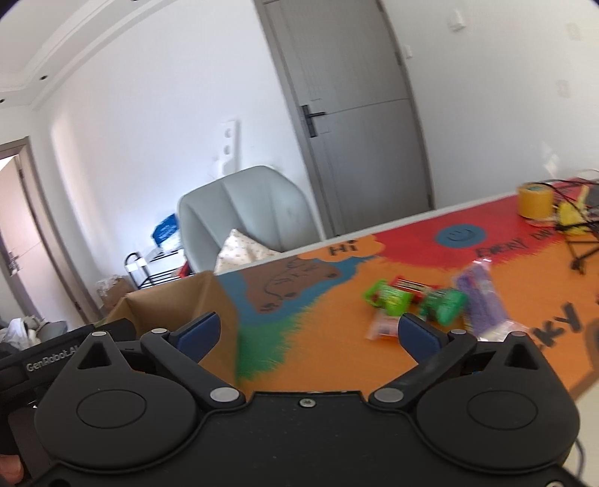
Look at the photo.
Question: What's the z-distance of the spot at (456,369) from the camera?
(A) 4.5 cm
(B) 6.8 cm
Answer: B

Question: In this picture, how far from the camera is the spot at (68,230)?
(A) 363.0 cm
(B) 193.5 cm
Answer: B

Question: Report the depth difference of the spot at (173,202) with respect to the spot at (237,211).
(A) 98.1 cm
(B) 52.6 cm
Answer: A

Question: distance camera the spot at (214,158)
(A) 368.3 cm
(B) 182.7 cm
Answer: B

